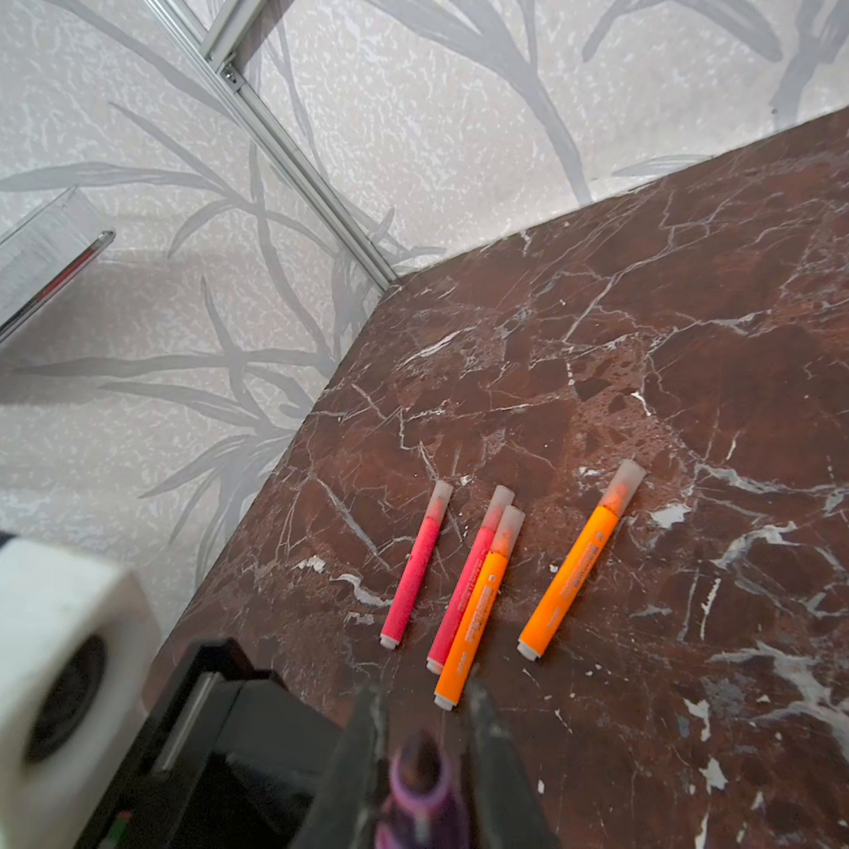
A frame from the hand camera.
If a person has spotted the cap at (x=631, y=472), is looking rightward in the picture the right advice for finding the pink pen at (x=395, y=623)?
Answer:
no
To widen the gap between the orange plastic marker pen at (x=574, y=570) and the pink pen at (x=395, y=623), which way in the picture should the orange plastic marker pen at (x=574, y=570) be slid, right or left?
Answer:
right
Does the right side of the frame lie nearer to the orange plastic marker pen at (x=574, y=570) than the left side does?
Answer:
yes
